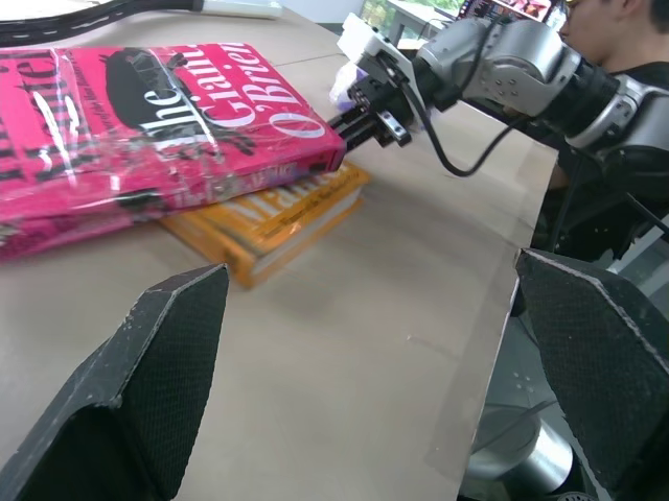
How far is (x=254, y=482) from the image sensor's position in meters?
0.176

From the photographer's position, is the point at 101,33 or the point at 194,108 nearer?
the point at 194,108

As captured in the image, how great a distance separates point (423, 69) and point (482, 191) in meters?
0.177

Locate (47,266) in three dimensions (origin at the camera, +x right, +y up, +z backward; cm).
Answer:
(-15.4, -0.8, -21.8)

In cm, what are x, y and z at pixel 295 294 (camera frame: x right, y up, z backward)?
(-2.5, -2.8, -26.8)

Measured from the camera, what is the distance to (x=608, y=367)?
0.223ft

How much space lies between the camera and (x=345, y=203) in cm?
33.4

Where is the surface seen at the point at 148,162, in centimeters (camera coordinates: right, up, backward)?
(-10.9, 5.3, -24.1)

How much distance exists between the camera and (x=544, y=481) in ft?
1.112

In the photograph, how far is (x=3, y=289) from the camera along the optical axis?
20.1 cm

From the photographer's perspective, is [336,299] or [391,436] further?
[336,299]

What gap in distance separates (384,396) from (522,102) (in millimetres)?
266

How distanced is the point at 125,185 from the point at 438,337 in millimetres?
216

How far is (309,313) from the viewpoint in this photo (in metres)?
0.261

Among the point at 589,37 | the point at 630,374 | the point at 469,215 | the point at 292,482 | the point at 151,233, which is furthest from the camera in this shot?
the point at 589,37

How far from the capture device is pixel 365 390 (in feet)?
0.762

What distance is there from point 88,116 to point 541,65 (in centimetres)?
32.1

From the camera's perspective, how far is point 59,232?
206 mm

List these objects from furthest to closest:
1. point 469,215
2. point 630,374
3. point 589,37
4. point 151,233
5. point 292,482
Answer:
1. point 589,37
2. point 469,215
3. point 151,233
4. point 292,482
5. point 630,374

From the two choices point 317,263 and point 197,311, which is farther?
point 317,263

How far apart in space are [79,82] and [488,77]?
0.990 feet

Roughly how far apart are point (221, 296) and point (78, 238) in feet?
0.539

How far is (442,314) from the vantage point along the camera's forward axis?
30.0cm
